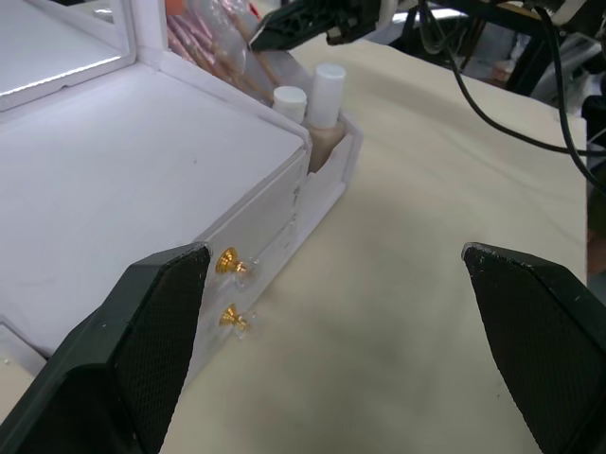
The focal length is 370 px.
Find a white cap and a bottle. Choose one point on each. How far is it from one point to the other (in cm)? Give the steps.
White cap: at (329, 78), depth ≈ 27.0 cm
Bottle: at (327, 131), depth ≈ 29.7 cm
Gap across the image ≈ 3.3 cm
Depth gap = 29.7 - 27.0 = 2.7 cm
Straight-line distance = √(gap across the image² + depth gap²) = √(3.3² + 2.7²) = 4.3 cm
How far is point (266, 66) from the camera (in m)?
0.311
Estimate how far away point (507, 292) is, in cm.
8.1
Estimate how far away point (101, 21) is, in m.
0.209
